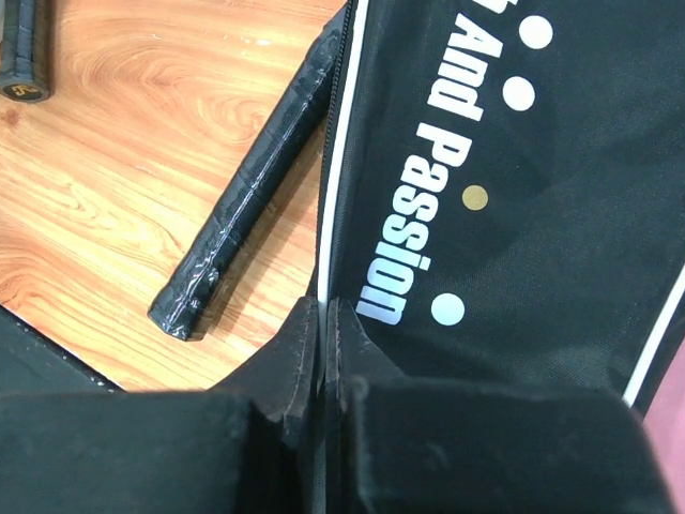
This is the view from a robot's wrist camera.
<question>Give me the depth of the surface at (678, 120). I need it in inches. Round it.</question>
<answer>6 in</answer>
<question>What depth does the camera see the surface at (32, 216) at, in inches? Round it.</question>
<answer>11 in</answer>
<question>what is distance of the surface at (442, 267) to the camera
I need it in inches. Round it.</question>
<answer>6 in</answer>
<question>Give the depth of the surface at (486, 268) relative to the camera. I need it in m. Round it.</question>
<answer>0.17 m</answer>
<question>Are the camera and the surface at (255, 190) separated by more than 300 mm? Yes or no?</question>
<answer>no</answer>
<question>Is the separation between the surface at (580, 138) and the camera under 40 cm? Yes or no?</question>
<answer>yes</answer>
